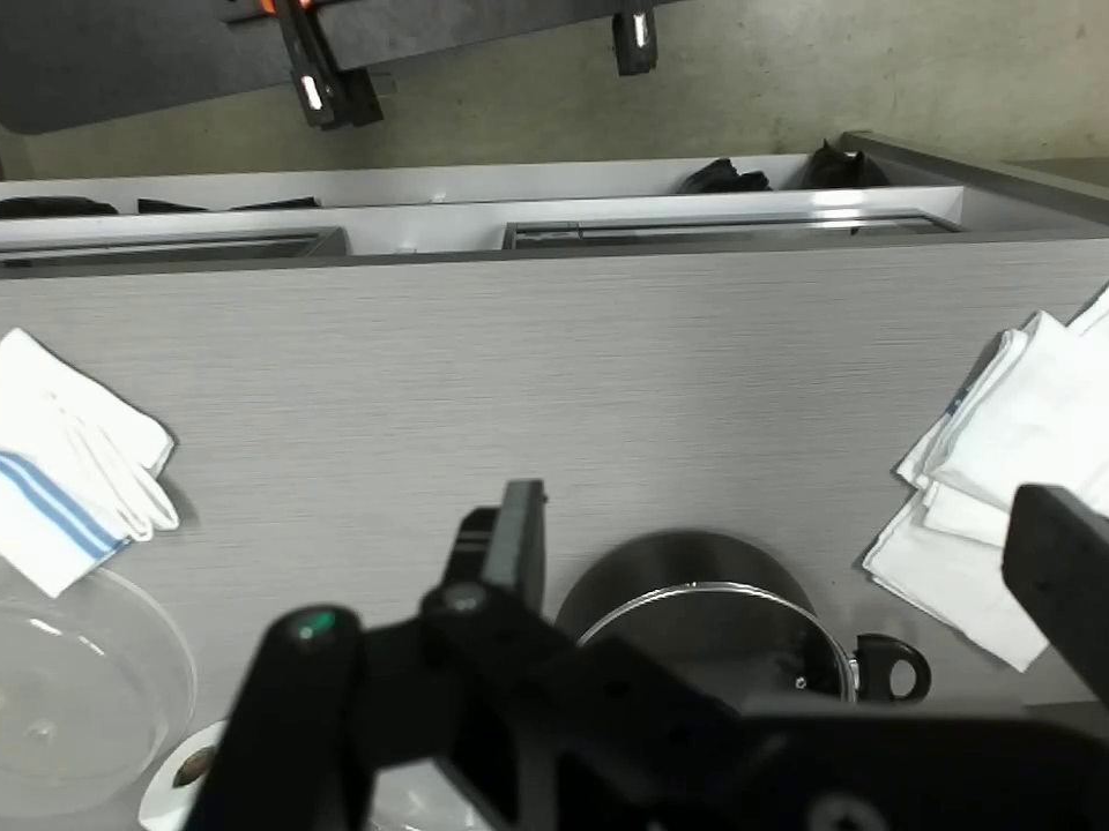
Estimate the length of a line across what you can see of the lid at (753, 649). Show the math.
Physical size ≈ 18.7 cm
Endpoints: (636, 600), (853, 692)
Size in pixels = √((853 - 636)² + (692 - 600)²) = 236 px
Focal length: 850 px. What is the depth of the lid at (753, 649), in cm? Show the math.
Depth = focal length · physical size / size in pixels = 850 · 18.7 / 236 = 67.4 cm
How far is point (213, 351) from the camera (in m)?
0.66
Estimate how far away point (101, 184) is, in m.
1.30
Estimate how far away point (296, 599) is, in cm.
75.8
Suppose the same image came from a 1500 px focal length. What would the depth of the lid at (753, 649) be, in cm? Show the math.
Depth = focal length · physical size / size in pixels = 1500 · 18.7 / 236 = 118.9 cm
